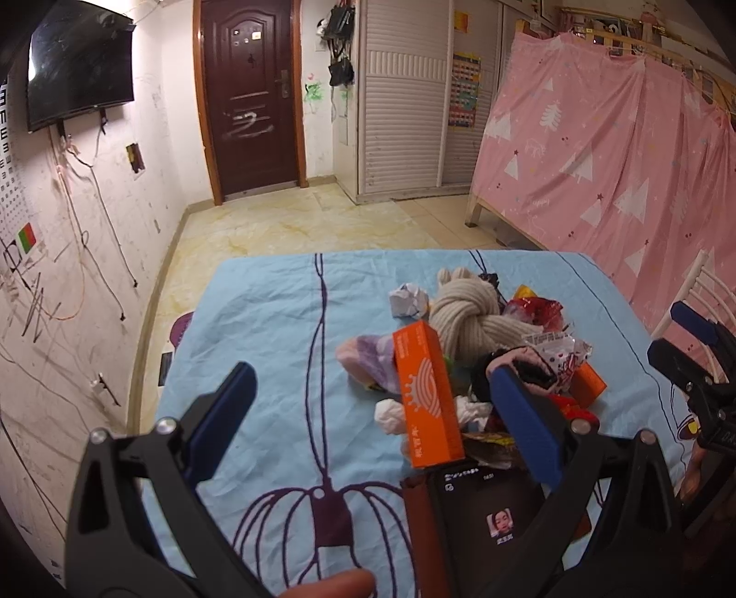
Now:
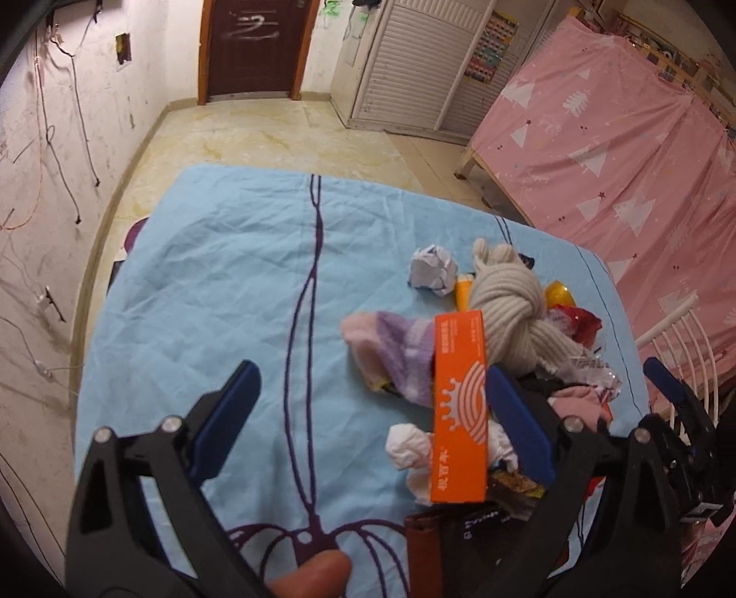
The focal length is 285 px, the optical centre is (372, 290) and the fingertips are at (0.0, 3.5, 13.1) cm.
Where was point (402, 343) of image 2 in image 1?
[377, 354]
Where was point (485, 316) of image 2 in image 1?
[435, 322]
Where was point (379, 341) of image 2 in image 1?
[359, 356]
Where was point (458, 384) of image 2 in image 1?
[414, 378]
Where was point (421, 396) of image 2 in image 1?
[397, 387]
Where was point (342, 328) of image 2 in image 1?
[336, 352]
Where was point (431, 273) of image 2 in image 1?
[404, 303]
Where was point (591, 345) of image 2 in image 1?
[558, 325]
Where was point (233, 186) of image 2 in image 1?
[260, 271]
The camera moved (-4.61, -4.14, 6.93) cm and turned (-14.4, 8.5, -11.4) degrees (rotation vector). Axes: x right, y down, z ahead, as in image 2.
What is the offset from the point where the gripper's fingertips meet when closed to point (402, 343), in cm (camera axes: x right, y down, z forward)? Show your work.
Same point in image 1: (377, 354)
Lens distortion: small
With the camera's turn undone = (377, 354) rotated by (14.4, -8.5, 11.4) degrees = (329, 277)
Shift in x = 329 - 402 = -73 px
Pixels from centre = 329 - 372 = -43 px
Depth = (focal length * move right - pixels from centre * move ahead) / shift = (285 * (-4.61) - (-43) * 6.93) / (-73) = (-1313.85 - (-297.99)) / (-73) = -1015.86 / (-73) = 13.9 cm
Right of the camera = (x - centre x) * depth / focal length = (402 - 372) * 13.9 / 285 = 1.5 cm
Down from the camera = (y - centre y) * depth / focal length = (343 - 290) * 13.9 / 285 = 2.6 cm
Offset = (right, down, depth) - fingertips = (1.5, 2.6, 13.9) - (0.0, 3.5, 13.1) = (1.5, -0.9, 0.8) cm
If I closed now, would that point be between the fingertips? maybe
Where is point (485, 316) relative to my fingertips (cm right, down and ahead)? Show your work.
Same point in image 1: (435, 322)
Lens distortion: small
With the camera's turn undone = (435, 322) rotated by (14.4, -8.5, 11.4) degrees = (391, 258)
Shift in x = 391 - 485 = -94 px
Pixels from centre = 391 - 372 = 19 px
Depth = (focal length * move right - pixels from centre * move ahead) / shift = (285 * (-4.61) - 19 * 6.93) / (-94) = (-1313.85 - 131.67) / (-94) = -1445.52 / (-94) = 15.4 cm
Right of the camera: about 6.5 cm
Down from the camera: about 1.5 cm
Offset = (right, down, depth) - fingertips = (6.5, 1.5, 15.4) - (0.0, 3.5, 13.1) = (6.5, -2.0, 2.3) cm
If I closed now, would that point be between the fingertips? no
